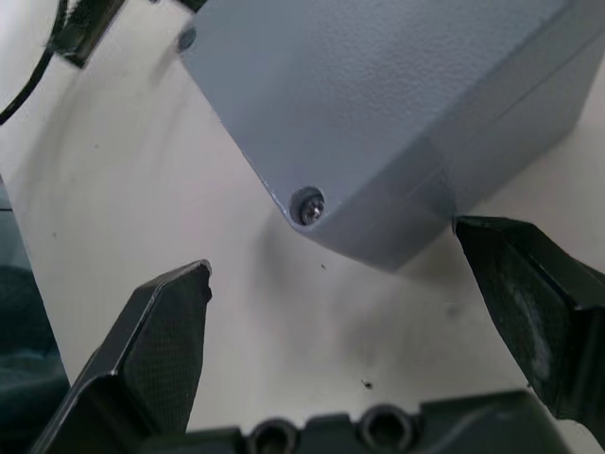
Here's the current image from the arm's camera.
Pixel x=541, y=88 is how far from the camera?
A) 101 mm
B) 52 mm
C) 72 mm
Answer:
C) 72 mm
How far is pixel x=540, y=341 from where the picture was taken?
A) 70 mm
B) 33 mm
Answer:
A) 70 mm
Pixel x=46, y=206 and pixel x=365, y=81: which is further from the camera?
A) pixel x=46, y=206
B) pixel x=365, y=81
Answer:
A) pixel x=46, y=206
Give me the difference in range between pixel x=355, y=392 and pixel x=425, y=63, the first being farther.
A) 68 mm
B) 170 mm
C) 43 mm
D) 108 mm
Answer:
C) 43 mm
In this picture, how far from the camera is pixel x=543, y=344?
A) 69 mm
B) 128 mm
Answer:
A) 69 mm
What distance separates pixel x=46, y=206 from pixel x=355, y=392?
A) 196 mm
B) 396 mm
Answer:
A) 196 mm
